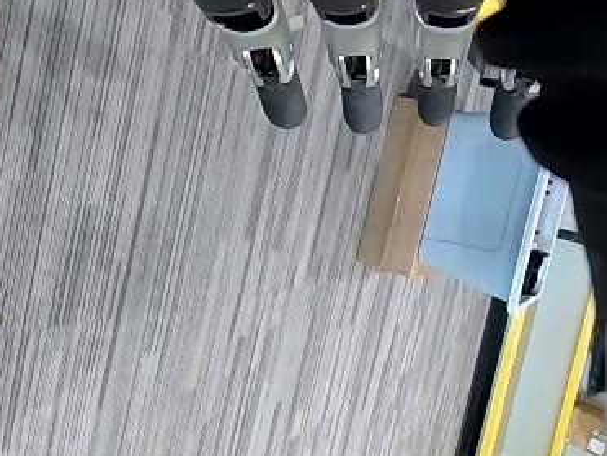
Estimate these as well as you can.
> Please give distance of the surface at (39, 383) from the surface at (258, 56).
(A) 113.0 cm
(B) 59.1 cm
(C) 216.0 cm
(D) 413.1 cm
(B) 59.1 cm
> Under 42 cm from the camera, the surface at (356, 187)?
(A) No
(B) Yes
(A) No
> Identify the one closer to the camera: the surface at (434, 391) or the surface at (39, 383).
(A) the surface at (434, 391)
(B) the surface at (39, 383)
(B) the surface at (39, 383)
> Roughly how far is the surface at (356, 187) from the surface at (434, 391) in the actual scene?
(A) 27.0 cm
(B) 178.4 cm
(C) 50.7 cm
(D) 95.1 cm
(D) 95.1 cm
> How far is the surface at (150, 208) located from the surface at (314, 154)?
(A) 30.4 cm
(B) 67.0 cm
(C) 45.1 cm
(A) 30.4 cm
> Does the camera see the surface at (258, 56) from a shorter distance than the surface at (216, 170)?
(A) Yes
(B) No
(A) Yes
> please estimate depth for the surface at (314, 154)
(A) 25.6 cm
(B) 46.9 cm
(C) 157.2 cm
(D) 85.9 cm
(D) 85.9 cm
